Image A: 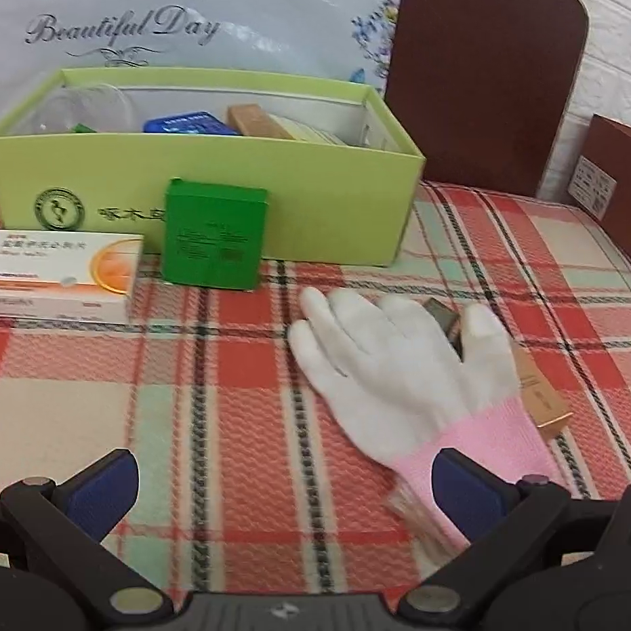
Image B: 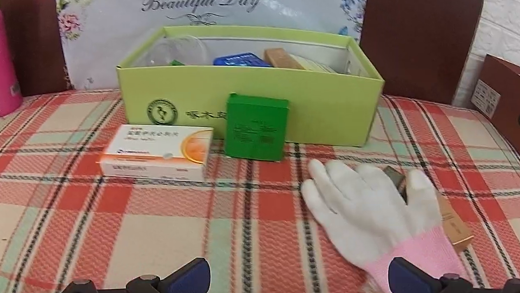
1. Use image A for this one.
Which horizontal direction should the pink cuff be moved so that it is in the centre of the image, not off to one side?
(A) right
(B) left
(B)
